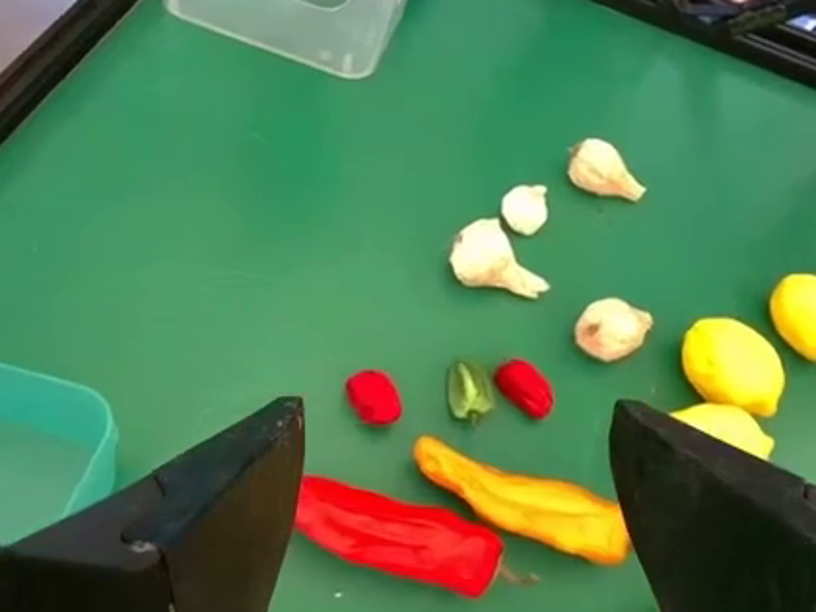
Q1. If a scanner swept across the photo starting from its left edge, which would it reach first, the white garlic bulb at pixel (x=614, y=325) or the red pepper at pixel (x=410, y=541)?
A1. the red pepper

Q2. Two claims: the red pepper at pixel (x=410, y=541) is to the left of the white garlic bulb, or the red pepper at pixel (x=410, y=541) is to the right of the white garlic bulb, from the camera's view. Which direction appears in the true claim: left or right?
A2. left

Q3. If the photo is cropped starting at the lower edge, would the white garlic bulb be removed before the red pepper at pixel (x=410, y=541)?
A3. no

Q4. Suppose a haze effect is added that grows stronger toward the bottom of the picture; which of the white garlic bulb or the red pepper at pixel (x=410, y=541) looks hazier?
A4. the red pepper

